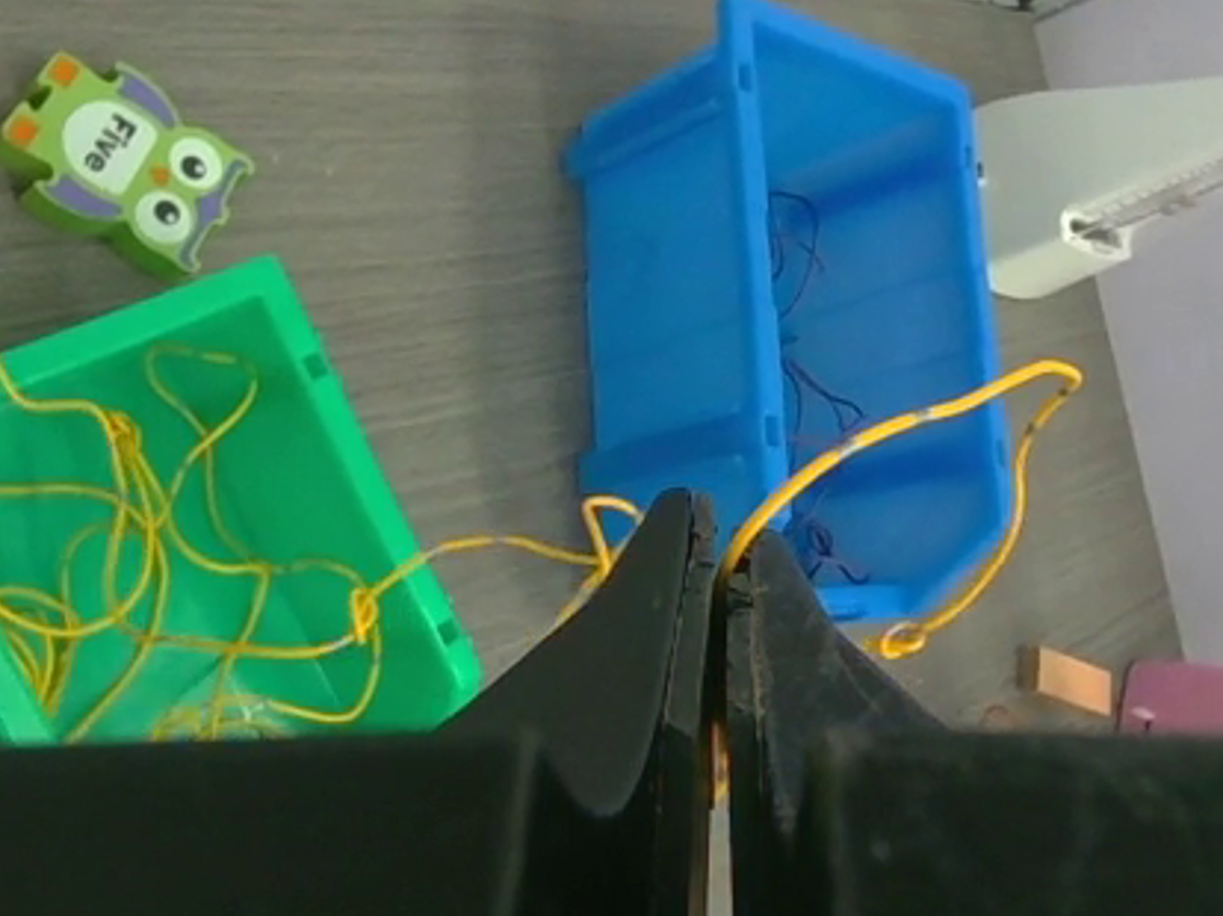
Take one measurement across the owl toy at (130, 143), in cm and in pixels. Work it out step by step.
Physical span ≈ 5.4 cm
Edge pixels: (78, 233), (160, 93)
Span in pixels = √((160 - 78)² + (233 - 93)²) = 162 px
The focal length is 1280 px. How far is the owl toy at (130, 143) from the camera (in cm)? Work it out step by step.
Distance from the camera = focal length × physical span / span in pixels = 1280 × 5.4 / 162 = 42.7 cm
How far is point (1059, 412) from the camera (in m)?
0.804
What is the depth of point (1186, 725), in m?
0.755
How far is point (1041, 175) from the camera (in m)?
0.732
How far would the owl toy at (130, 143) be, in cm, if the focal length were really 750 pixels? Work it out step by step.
Distance from the camera = focal length × physical span / span in pixels = 750 × 5.4 / 162 = 25.0 cm
